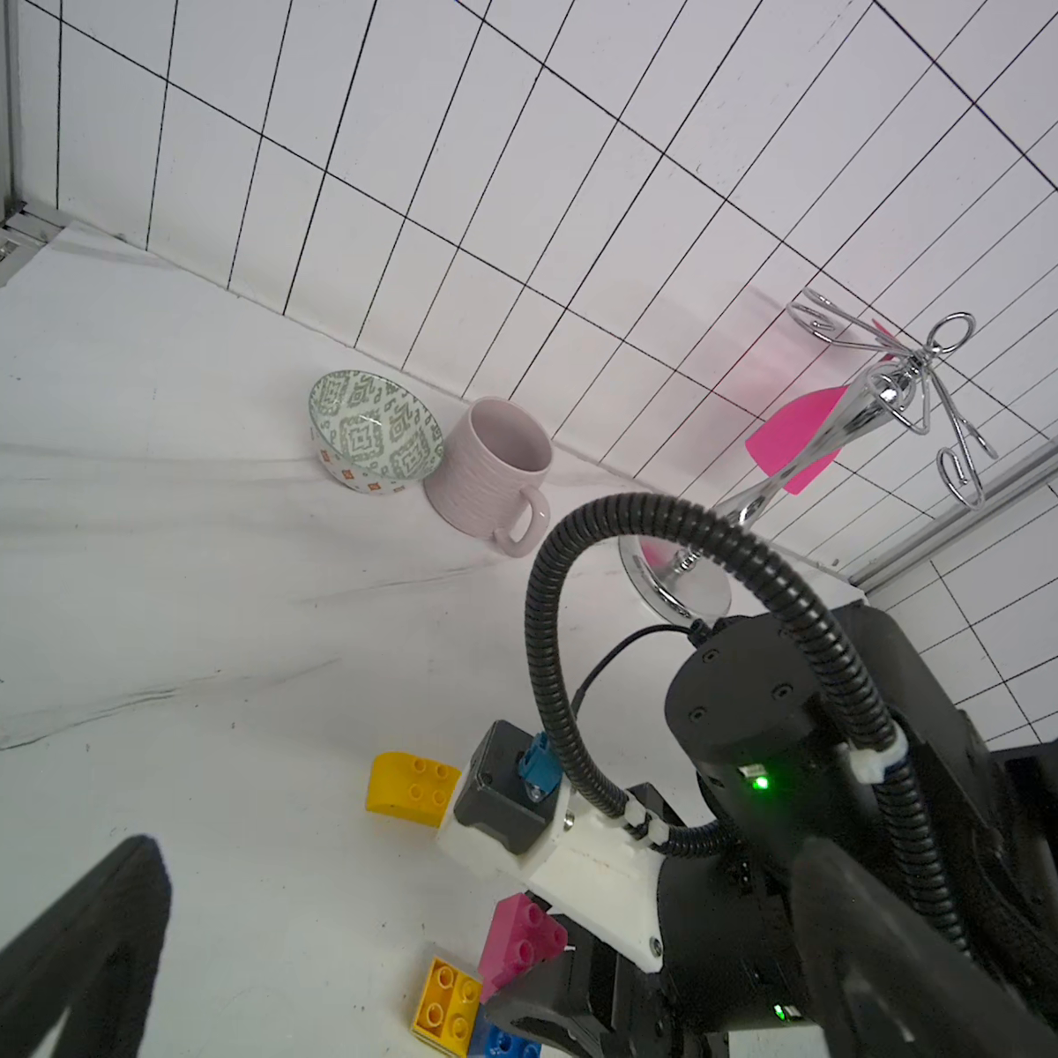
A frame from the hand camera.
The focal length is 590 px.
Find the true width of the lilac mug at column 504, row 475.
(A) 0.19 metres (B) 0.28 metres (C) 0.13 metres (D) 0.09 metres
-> (D) 0.09 metres
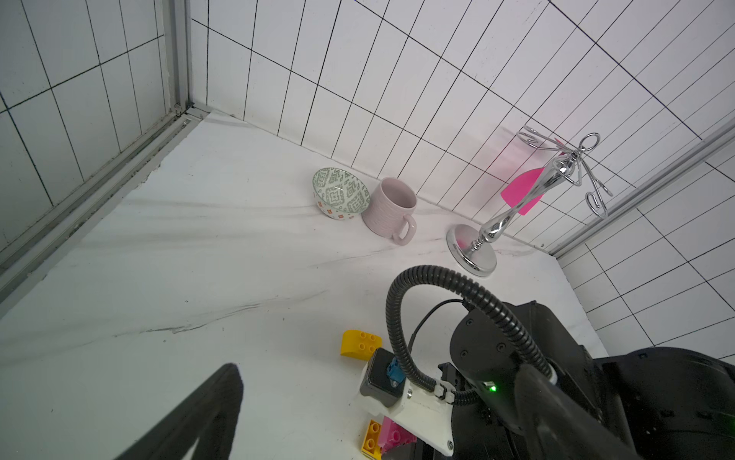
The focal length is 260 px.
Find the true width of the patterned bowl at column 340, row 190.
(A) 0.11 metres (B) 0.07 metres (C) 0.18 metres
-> (A) 0.11 metres
